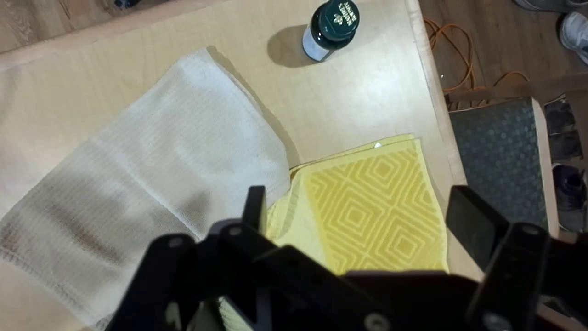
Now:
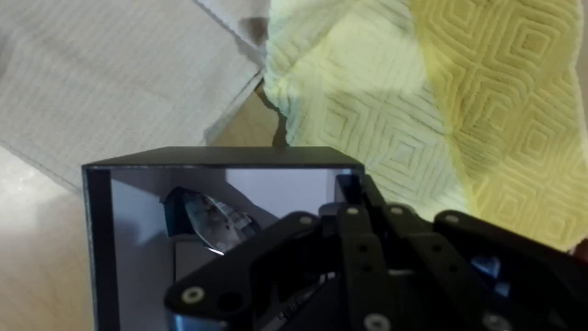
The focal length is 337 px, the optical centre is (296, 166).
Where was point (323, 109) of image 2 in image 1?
hidden
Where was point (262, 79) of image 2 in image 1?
hidden
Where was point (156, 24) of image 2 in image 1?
[145, 221]
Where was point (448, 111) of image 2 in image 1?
hidden
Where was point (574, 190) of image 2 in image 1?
out of view
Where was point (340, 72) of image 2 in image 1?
hidden
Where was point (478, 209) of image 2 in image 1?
out of view
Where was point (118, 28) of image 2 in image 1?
[121, 222]
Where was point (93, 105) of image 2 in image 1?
[99, 265]
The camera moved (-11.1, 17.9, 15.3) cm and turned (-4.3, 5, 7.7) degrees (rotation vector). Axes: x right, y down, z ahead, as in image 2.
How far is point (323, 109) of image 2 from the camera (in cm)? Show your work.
Same point in image 1: hidden, so can't triangulate
Estimated depth ≈ 31.3 cm
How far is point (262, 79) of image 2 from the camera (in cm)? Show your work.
Same point in image 1: hidden, so can't triangulate
Estimated depth ≈ 30.0 cm
